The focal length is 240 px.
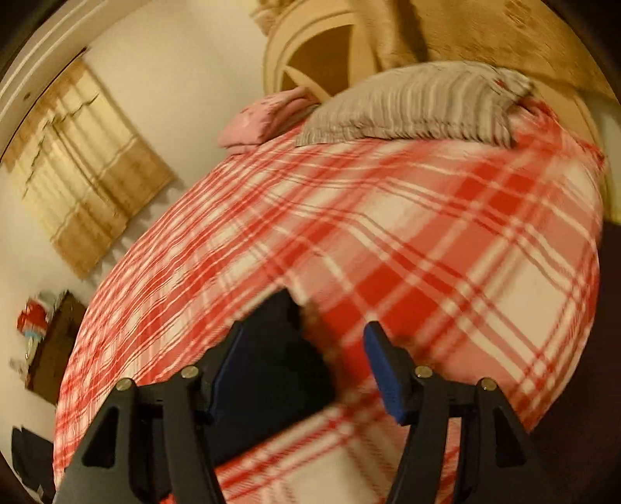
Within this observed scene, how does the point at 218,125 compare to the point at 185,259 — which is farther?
the point at 218,125

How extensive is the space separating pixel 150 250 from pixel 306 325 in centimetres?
95.4

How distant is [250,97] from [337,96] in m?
1.814

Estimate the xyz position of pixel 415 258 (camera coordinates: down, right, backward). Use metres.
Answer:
(-0.005, 0.089, -0.173)

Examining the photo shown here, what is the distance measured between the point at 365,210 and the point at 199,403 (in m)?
0.246

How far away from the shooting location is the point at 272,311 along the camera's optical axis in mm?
205

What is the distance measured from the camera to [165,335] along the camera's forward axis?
14.63 inches

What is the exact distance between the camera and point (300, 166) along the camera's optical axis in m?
0.553

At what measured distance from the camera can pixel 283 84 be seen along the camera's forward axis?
44.00 inches

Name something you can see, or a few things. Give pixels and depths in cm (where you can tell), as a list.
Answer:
- grey striped pillow (408,108): 33.6 cm
- pants (268,349)
- folded pink blanket (264,116): 91.3 cm
- plaid bedspread (427,232): 18.2 cm

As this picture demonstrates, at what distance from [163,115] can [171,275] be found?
1.991 m

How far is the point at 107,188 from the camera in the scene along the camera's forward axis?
157.6 centimetres

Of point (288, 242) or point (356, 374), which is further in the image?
point (288, 242)

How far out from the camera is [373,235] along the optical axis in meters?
0.223

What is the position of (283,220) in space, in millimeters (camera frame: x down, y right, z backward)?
(-77, -32, -410)

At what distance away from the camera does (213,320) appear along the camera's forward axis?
312 mm

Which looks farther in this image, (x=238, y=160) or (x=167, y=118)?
(x=167, y=118)

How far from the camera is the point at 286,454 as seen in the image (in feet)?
0.399
